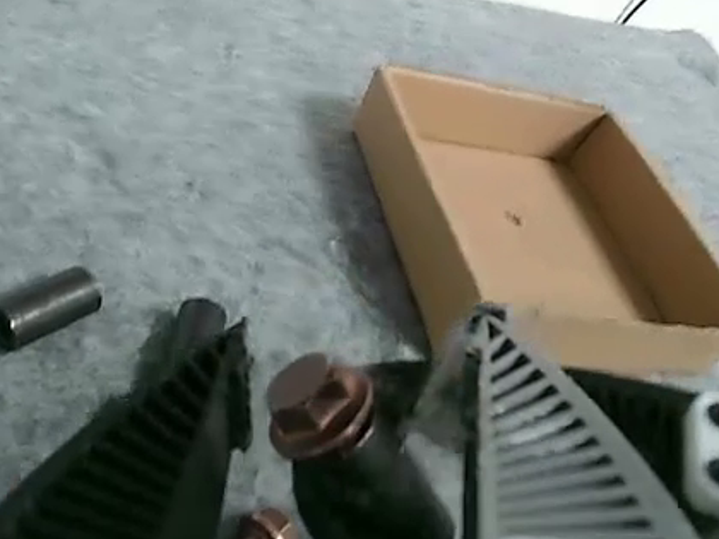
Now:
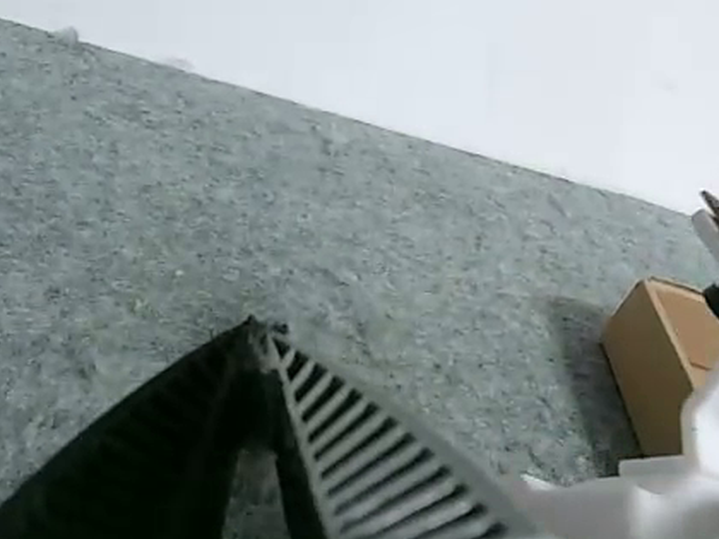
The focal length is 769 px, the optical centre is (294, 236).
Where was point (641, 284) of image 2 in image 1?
[378, 72]
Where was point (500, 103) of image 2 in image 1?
out of view
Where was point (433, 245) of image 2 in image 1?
[182, 63]
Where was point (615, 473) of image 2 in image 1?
[361, 246]
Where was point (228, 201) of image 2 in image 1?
out of view
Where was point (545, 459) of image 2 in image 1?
[299, 249]
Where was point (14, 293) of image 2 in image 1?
out of view
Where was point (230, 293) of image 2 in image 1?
out of view
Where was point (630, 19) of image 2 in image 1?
out of view
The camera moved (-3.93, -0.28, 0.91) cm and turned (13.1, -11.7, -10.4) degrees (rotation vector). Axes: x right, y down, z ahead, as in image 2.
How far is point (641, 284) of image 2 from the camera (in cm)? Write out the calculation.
In image 1: (378, 72)
Lens distortion: small
Corrected for the turn = (378, 72) rotated by (-13.1, 11.7, 10.4) degrees = (553, 279)
Shift in x = 553 − 641 = -88 px
Pixels from centre = 553 − 294 = 259 px
Depth = (focal length × move right − pixels from centre × move ahead) ÷ shift = (769 × (-3.93) − 259 × 0.91) ÷ (-88) = (-3022.17 − 235.69) ÷ (-88) = -3257.86 ÷ (-88) = 37.0 cm
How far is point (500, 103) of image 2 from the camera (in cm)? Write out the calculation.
In image 1: out of view, so can't triangulate
Estimated depth ≈ 49.0 cm
